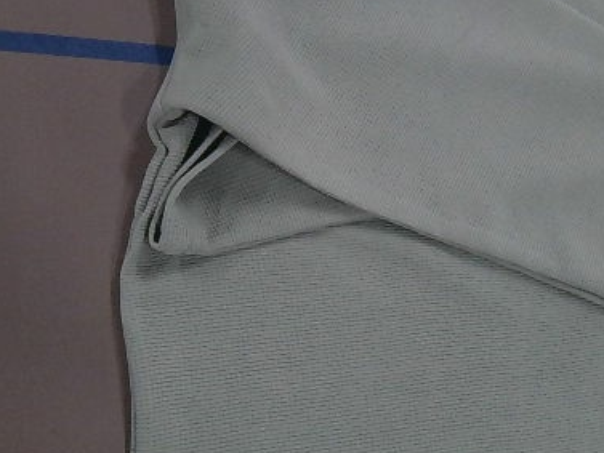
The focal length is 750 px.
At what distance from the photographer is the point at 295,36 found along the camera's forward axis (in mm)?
382

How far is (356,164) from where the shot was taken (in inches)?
14.46

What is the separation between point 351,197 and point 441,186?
0.05 metres

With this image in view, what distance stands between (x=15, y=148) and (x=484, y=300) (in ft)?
0.76

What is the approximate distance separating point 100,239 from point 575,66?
0.883 ft

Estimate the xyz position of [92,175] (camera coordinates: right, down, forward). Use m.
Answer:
(-0.095, -0.023, 0.344)

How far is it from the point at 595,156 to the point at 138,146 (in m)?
0.24

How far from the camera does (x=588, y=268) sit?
0.38 meters

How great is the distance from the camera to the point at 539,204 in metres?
0.38

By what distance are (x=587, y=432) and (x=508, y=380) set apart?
1.88 inches

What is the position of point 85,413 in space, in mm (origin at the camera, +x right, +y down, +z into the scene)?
(-92, 80, 316)

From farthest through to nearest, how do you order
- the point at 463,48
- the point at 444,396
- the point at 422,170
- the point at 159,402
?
the point at 463,48 → the point at 422,170 → the point at 444,396 → the point at 159,402

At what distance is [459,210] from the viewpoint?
37.2 cm

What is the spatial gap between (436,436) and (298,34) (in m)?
0.21

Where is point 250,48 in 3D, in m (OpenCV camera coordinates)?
(-0.025, -0.087, 0.374)

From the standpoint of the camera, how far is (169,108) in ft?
1.15

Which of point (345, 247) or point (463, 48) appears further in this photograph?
point (463, 48)

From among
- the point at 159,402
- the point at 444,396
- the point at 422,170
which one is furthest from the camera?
the point at 422,170

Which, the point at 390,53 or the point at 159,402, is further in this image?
the point at 390,53

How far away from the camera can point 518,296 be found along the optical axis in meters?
0.37

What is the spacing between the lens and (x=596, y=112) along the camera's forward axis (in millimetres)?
405

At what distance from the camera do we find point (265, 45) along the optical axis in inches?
14.82
